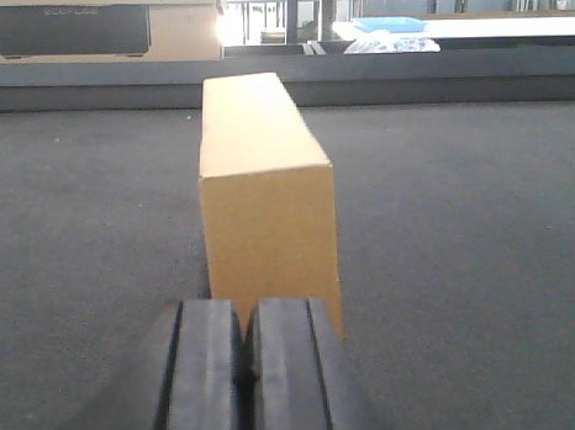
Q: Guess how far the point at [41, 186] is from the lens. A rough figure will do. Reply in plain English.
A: Close to 25 inches.
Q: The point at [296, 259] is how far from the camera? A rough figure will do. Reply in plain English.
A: Its depth is about 9 inches.
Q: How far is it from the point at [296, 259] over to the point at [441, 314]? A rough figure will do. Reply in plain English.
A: Around 9 inches.
